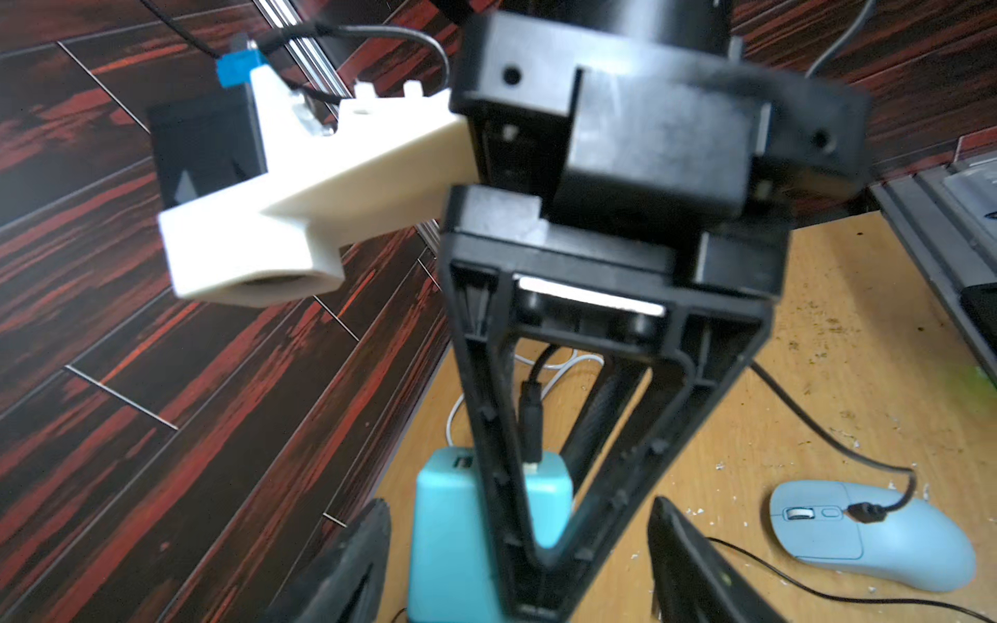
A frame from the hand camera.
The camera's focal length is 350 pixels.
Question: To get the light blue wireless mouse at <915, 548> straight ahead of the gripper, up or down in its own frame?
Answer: down

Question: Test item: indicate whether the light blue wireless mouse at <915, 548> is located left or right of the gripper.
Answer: right

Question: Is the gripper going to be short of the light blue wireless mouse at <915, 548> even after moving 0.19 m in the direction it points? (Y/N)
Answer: N

